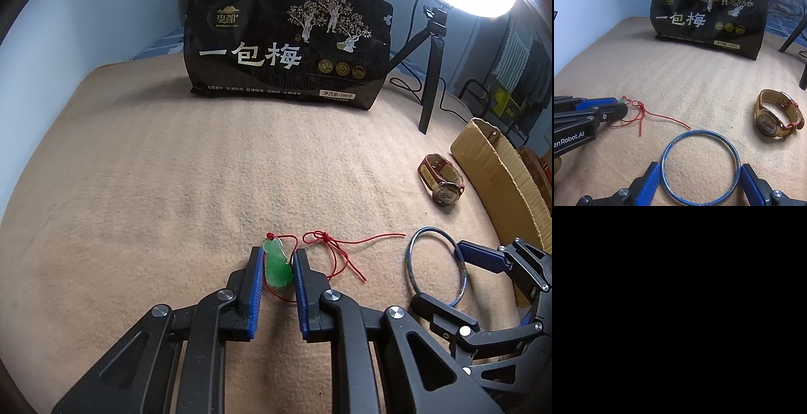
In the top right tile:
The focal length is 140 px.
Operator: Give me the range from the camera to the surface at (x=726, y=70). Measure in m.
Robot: It's roughly 0.203 metres from the lens.
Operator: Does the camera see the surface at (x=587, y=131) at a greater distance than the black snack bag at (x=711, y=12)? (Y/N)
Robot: N
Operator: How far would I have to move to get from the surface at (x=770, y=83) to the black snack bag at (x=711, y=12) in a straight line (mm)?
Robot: Around 163 millimetres, point to point.
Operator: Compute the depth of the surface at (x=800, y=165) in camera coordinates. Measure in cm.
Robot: 9.5 centimetres from the camera.
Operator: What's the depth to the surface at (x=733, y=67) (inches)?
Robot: That's 8.2 inches.
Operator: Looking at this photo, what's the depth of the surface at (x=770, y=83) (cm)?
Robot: Estimated at 17.9 centimetres.
